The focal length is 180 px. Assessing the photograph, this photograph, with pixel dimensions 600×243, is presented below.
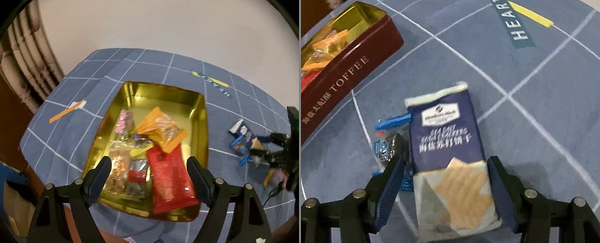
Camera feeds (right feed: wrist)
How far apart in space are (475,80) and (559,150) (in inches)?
3.81

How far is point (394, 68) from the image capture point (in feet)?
0.640

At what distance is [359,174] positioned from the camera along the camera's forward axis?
0.146m

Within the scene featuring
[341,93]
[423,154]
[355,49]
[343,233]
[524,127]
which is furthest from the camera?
[341,93]

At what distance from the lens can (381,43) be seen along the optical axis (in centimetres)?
18.8

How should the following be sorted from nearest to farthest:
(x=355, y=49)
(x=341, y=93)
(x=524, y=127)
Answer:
(x=524, y=127) → (x=355, y=49) → (x=341, y=93)

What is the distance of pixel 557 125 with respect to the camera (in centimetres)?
12.6

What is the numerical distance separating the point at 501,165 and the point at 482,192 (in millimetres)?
20

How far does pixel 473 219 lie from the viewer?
0.092 meters

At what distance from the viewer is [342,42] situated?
20.8 cm

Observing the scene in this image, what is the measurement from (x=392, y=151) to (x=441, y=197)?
5.4cm

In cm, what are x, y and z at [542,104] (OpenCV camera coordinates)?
(7.9, -1.4, 13.6)

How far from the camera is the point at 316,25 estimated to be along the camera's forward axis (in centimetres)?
41.1

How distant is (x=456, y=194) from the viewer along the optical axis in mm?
99

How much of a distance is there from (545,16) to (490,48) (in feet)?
0.347

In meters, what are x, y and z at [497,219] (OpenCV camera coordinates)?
(0.029, 0.060, 0.093)

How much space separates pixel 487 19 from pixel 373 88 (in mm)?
168

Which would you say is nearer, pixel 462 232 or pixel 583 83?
pixel 462 232

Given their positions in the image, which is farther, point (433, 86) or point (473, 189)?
point (433, 86)

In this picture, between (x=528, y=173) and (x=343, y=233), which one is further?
(x=528, y=173)

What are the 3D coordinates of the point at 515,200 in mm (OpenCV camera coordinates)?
(30, 36, 70)

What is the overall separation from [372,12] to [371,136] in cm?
20.6

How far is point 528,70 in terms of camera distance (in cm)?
15.3
